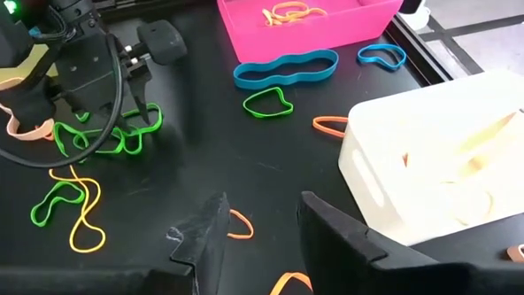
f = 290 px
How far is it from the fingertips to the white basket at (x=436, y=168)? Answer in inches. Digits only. 11.8
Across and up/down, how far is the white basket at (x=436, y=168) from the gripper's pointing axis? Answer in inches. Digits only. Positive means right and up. 8.3, -2.7
